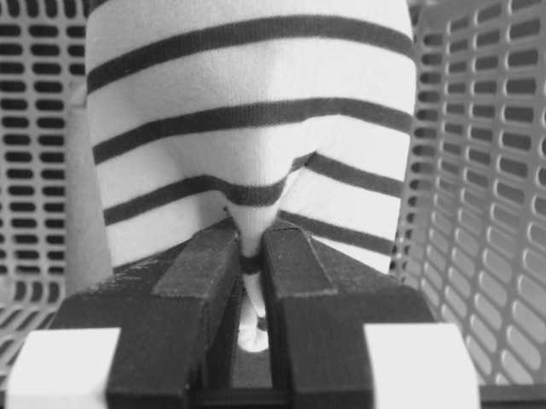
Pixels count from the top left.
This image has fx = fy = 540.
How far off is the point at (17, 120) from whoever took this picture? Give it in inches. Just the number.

15.2

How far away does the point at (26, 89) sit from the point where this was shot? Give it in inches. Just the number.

14.6

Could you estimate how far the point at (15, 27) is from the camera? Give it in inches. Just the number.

13.9

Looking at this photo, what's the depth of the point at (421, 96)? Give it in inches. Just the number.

15.2

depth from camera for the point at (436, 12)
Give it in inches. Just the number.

13.8

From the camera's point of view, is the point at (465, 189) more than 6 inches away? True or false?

true

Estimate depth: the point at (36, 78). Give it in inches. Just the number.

14.4

